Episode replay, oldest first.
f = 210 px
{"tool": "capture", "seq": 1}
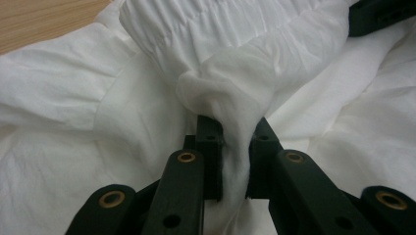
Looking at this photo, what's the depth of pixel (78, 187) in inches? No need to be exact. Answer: 4
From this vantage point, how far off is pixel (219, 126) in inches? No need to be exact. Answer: 3
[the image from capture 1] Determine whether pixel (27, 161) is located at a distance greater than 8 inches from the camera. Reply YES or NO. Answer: NO
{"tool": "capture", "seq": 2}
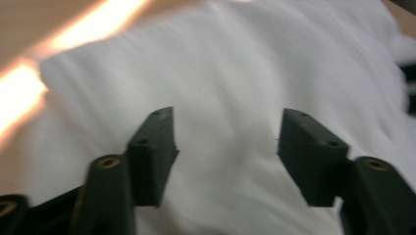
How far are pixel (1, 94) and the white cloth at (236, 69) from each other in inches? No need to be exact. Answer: 8
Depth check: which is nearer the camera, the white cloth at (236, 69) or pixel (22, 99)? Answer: pixel (22, 99)
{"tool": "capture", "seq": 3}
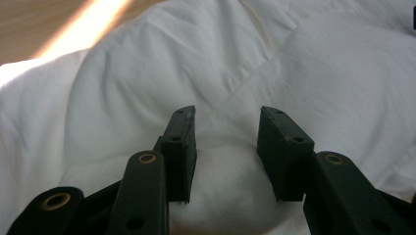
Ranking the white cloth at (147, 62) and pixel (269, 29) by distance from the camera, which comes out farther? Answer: pixel (269, 29)
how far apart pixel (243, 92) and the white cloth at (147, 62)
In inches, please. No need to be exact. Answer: 3
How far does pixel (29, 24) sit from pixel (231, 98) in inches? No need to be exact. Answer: 9
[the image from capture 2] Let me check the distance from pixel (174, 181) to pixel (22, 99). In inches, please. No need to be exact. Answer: 5
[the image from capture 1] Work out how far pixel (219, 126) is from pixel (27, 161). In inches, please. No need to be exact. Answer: 4
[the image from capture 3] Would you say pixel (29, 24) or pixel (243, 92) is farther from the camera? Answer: pixel (29, 24)
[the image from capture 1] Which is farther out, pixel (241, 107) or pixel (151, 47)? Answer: pixel (151, 47)
